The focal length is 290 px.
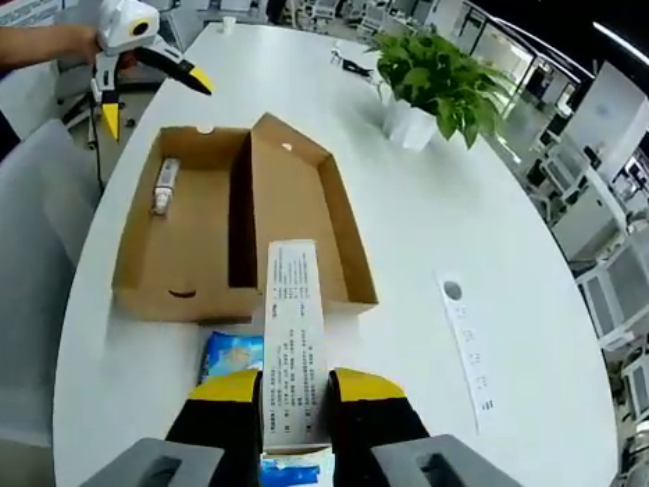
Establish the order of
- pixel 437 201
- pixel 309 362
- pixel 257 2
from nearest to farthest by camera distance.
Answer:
pixel 309 362
pixel 437 201
pixel 257 2

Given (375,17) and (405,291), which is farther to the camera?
(375,17)

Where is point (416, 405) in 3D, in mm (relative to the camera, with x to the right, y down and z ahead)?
(128, 217, 340)

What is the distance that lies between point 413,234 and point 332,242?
7.15 inches

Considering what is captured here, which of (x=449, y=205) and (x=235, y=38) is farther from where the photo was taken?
(x=235, y=38)

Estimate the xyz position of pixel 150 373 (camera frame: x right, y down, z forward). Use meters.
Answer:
(-0.197, 0.152, 0.271)

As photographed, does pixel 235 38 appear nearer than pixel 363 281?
No

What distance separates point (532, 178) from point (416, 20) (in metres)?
4.922

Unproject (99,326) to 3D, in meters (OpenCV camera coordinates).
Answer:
(-0.279, 0.106, 0.277)

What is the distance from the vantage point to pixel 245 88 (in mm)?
732

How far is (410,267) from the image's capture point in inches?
19.07

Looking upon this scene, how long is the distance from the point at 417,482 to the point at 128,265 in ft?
1.148

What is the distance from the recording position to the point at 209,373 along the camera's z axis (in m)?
0.267

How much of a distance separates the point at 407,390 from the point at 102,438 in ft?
1.276

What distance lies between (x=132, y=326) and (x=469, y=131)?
0.789 m

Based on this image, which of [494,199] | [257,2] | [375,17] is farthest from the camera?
[375,17]

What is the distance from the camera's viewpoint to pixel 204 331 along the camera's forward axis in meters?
0.325

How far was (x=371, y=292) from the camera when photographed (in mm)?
375

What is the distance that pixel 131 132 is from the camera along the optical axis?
5.086ft

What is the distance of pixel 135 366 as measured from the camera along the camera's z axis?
0.882 ft

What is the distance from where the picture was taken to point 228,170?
1.632 ft

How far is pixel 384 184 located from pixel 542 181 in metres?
3.294

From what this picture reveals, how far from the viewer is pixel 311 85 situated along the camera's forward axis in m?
0.847
